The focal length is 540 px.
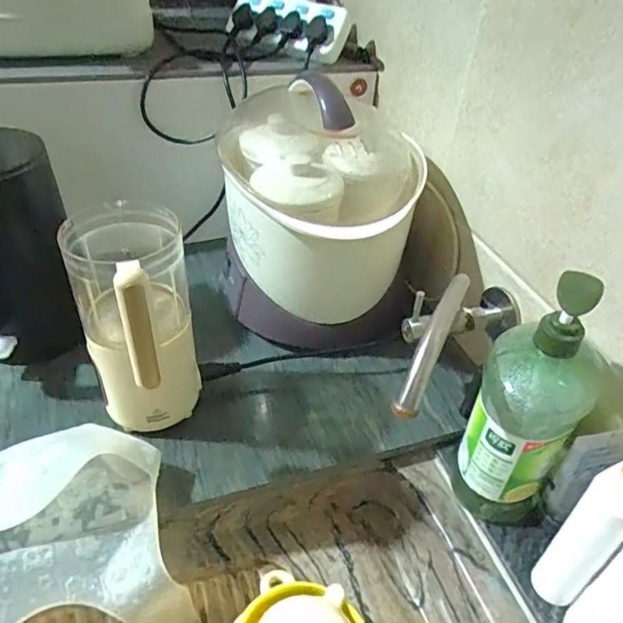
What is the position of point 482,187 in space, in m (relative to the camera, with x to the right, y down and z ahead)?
(0.206, -0.149, 0.644)

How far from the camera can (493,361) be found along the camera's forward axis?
48.9 centimetres

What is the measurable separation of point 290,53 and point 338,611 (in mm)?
726

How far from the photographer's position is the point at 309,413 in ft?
2.099

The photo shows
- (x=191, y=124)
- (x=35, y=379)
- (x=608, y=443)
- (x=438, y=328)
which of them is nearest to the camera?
(x=438, y=328)

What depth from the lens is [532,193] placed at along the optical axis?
1.834 ft

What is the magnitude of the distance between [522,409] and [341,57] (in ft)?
1.972

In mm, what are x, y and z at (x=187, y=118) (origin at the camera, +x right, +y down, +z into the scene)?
(-194, -301, 836)

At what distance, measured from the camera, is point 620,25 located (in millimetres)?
427

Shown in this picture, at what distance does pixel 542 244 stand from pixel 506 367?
0.523 feet

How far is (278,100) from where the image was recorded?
2.231 ft

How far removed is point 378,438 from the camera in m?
0.610

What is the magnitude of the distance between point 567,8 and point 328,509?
576 millimetres

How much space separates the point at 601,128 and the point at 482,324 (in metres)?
0.243

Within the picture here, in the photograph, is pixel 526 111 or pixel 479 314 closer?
pixel 526 111

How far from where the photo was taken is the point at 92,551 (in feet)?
1.646

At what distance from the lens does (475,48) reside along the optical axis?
60.0 cm

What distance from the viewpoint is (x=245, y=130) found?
69.1 cm

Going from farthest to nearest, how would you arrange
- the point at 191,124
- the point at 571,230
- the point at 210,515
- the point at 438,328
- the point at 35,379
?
1. the point at 191,124
2. the point at 35,379
3. the point at 210,515
4. the point at 571,230
5. the point at 438,328

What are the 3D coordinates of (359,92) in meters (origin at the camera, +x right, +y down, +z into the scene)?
(0.074, -0.337, 0.826)

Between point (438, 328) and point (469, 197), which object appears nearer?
point (438, 328)

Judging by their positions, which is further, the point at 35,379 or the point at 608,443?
the point at 35,379

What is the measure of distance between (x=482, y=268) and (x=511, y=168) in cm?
12.9
